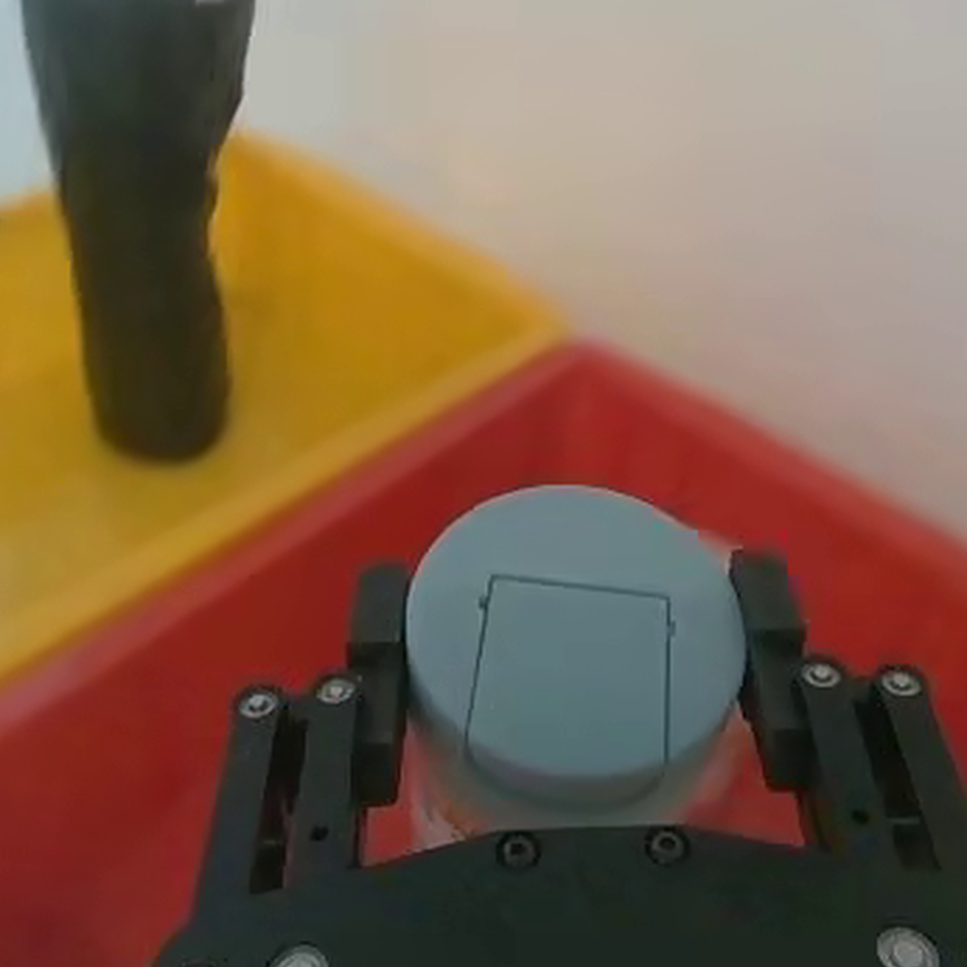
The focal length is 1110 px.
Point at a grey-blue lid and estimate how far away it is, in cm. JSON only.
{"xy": [570, 615], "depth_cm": 15.1}
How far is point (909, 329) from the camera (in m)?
0.35
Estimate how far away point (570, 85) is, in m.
0.40
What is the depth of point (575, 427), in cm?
34.8
